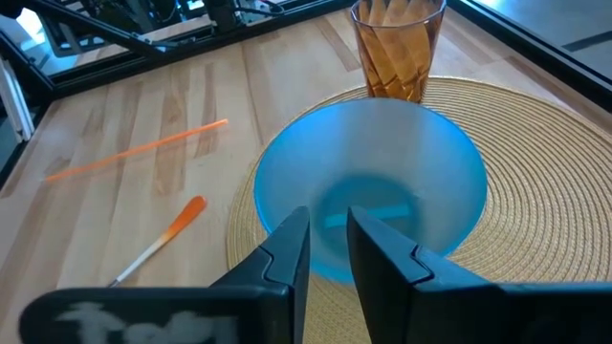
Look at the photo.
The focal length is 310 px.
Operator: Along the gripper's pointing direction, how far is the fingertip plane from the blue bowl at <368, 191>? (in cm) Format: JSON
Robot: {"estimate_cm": 18.5}
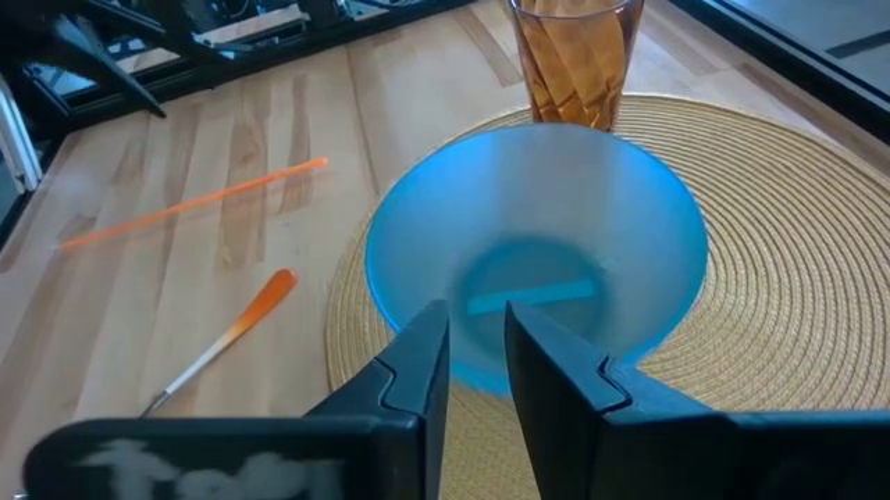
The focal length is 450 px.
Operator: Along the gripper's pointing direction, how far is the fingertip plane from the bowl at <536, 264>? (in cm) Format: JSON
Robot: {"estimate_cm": 18.3}
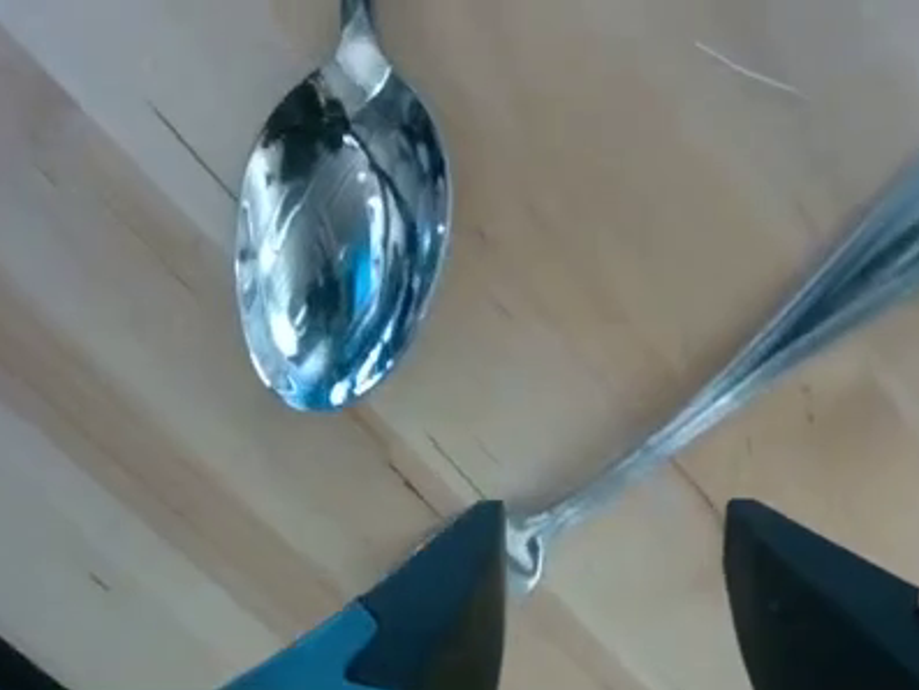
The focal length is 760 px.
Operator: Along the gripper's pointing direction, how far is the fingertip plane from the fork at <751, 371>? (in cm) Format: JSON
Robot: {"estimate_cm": 6.0}
